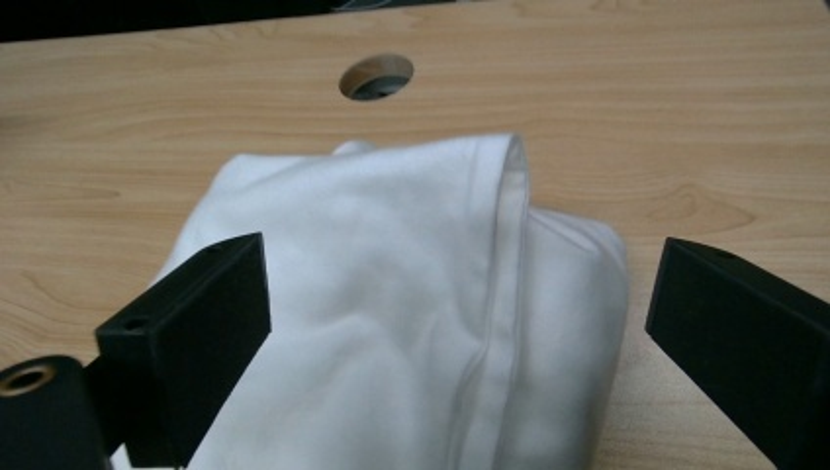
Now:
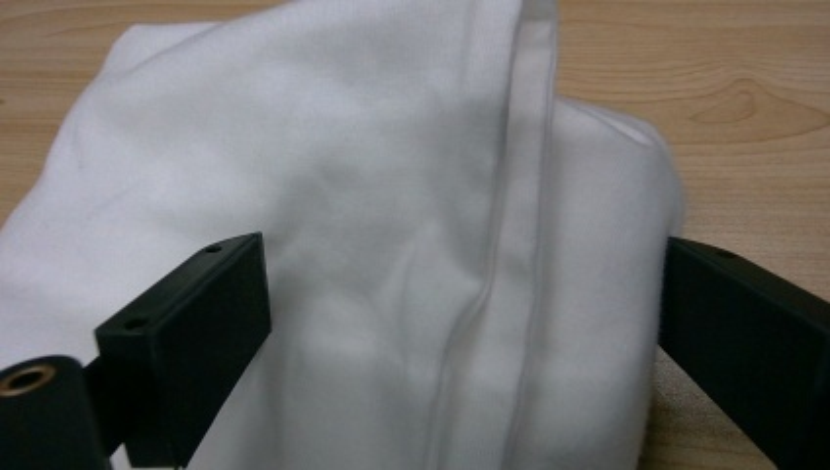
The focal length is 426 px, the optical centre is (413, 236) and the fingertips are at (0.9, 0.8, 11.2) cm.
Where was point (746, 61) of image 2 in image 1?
[690, 170]
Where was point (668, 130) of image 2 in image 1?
[630, 224]
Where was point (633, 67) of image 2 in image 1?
[604, 173]
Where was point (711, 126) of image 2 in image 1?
[662, 222]
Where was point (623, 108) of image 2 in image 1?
[593, 208]
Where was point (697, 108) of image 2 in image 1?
[652, 207]
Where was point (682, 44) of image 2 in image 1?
[641, 155]
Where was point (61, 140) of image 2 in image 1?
[186, 235]
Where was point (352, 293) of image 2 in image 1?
[394, 348]
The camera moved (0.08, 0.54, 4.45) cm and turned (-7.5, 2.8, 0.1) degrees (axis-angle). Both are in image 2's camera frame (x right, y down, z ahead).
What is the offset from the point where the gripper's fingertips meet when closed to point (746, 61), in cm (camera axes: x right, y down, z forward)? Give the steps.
In image 1: (690, 170)
Lens distortion: small
Without the rotation = (690, 170) rotated by (7.5, -2.8, -0.1) degrees = (669, 114)
Parallax in x = 669 − 746 = -77 px
Pixels from centre = 669 − 413 = 256 px
Depth = (focal length × move right − pixels from centre × move ahead) / parallax = (426 × 0.08 − 256 × 4.45) / (-77) = (34.08 − 1139.2) / (-77) = -1105.12 / (-77) = 14.4 cm
Right of the camera ≈ 11.4 cm
Down from the camera ≈ -6.0 cm
From the fingertips = (right, down, depth) − fingertips = (11.4, -6.0, 14.4) − (0.9, 0.8, 11.2) = (10.5, -6.8, 3.2) cm
Between the fingers? no
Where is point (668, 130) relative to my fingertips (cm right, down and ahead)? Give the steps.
In image 1: (630, 224)
Lens distortion: small
Without the rotation = (630, 224) rotated by (7.5, -2.8, -0.1) degrees = (607, 168)
Parallax in x = 607 − 668 = -61 px
Pixels from centre = 607 − 413 = 194 px
Depth = (focal length × move right − pixels from centre × move ahead) / parallax = (426 × 0.08 − 194 × 4.45) / (-61) = (34.08 − 863.3) / (-61) = -829.22 / (-61) = 13.6 cm
Right of the camera = (x − centre x) × depth / focal length = (668 − 413) × 13.6 / 426 = 8.1 cm
Down from the camera = (y − centre y) × depth / focal length = (130 − 236) × 13.6 / 426 = -3.4 cm
From the fingertips = (right, down, depth) − fingertips = (8.1, -3.4, 13.6) − (0.9, 0.8, 11.2) = (7.2, -4.2, 2.4) cm
Between the fingers? no
